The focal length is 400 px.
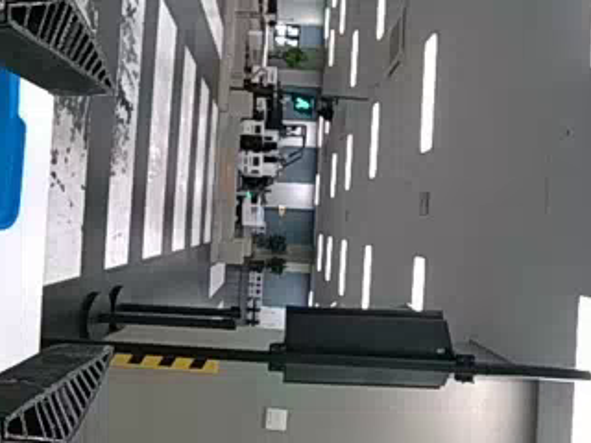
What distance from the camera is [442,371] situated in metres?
1.615

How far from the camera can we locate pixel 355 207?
7526 millimetres

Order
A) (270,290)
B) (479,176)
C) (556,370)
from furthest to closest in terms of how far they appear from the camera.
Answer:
(270,290) > (479,176) > (556,370)

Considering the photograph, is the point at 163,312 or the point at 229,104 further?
the point at 229,104

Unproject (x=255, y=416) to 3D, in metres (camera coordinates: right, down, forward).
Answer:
(-0.228, 1.106, 2.251)

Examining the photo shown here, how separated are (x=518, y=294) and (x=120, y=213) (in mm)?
2579

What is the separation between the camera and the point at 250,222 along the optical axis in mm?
7919

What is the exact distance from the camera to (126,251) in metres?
2.683

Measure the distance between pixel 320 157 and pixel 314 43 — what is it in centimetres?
302.7

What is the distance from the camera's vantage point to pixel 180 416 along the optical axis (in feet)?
7.288

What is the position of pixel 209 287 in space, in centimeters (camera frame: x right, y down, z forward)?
(-128.6, 97.7, 587.7)

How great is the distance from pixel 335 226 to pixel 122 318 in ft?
23.806

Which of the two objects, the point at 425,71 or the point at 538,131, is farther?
the point at 425,71

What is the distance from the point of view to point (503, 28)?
292.4 centimetres

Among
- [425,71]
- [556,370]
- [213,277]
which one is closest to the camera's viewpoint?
[556,370]

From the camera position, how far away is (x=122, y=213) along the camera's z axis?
2.595 m

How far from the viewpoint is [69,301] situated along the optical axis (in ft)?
6.450

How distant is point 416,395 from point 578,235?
1193mm

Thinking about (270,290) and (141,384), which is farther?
(270,290)

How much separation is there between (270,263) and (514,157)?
26.117 ft

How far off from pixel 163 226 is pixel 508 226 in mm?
2705

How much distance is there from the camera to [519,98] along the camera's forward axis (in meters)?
2.678

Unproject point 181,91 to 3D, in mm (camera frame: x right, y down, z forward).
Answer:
(-1138, -1303, 3902)
